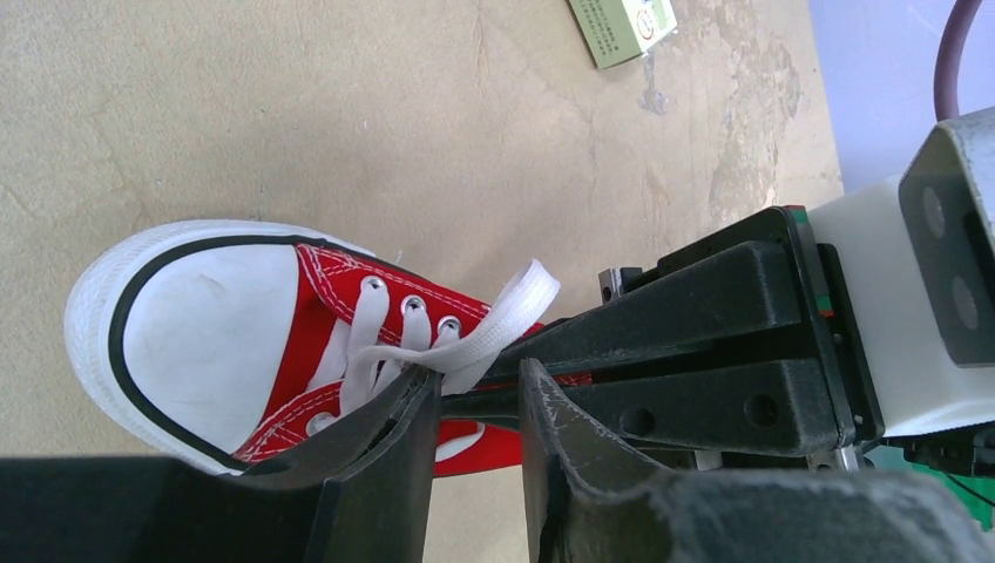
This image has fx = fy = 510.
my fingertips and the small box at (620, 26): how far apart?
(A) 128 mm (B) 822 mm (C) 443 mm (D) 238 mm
(D) 238 mm
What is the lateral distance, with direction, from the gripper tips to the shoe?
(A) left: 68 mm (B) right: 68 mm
(A) left: 68 mm
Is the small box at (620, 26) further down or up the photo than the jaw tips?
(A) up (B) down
(A) up
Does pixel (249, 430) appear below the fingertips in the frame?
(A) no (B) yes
(B) yes
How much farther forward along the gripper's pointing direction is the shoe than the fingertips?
9 mm
